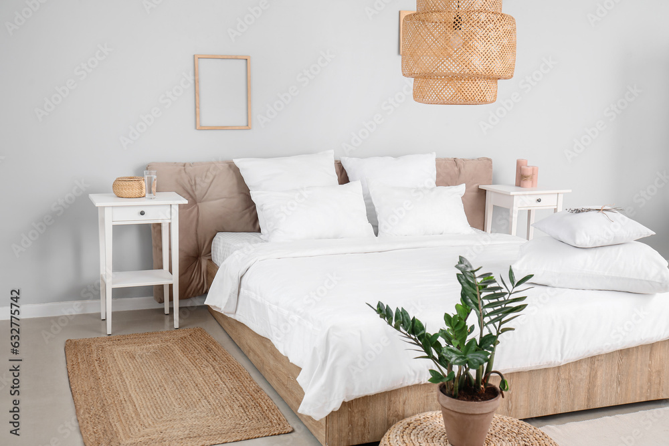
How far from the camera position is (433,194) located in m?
3.60

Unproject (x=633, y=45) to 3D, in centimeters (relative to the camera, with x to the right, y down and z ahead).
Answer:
(228, -135, 463)

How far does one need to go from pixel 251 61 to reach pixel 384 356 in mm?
2421

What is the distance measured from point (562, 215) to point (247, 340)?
5.11ft

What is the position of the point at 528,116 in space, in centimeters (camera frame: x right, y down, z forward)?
(143, -78, 447)

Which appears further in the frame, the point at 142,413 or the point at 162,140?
the point at 162,140

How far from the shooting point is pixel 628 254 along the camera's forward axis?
7.84 feet

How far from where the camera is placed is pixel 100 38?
352 cm

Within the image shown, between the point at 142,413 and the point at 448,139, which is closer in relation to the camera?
the point at 142,413

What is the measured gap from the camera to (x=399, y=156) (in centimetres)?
419

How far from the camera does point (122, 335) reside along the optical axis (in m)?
3.30

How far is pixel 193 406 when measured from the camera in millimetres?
2436

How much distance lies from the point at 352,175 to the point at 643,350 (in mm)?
2003

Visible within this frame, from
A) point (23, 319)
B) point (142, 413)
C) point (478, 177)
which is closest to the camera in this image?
point (142, 413)

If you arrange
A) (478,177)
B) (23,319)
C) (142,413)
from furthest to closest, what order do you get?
(478,177), (23,319), (142,413)

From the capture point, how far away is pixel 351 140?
13.4 ft

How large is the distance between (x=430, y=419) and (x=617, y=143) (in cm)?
357

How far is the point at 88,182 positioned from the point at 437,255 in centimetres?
209

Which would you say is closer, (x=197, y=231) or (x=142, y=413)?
(x=142, y=413)

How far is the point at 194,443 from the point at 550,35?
3.74 metres

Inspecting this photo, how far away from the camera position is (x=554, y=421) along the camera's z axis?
2.34m

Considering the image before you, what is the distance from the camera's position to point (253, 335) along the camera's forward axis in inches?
111

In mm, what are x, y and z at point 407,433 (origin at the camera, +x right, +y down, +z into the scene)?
(226, 657, 1898)
